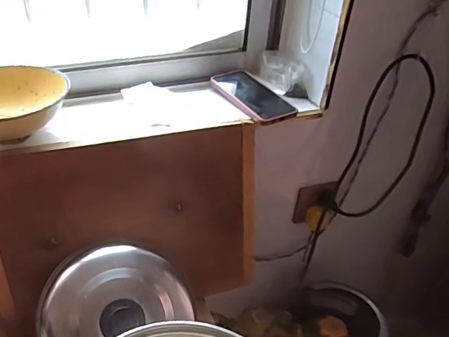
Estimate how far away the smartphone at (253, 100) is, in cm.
76.7
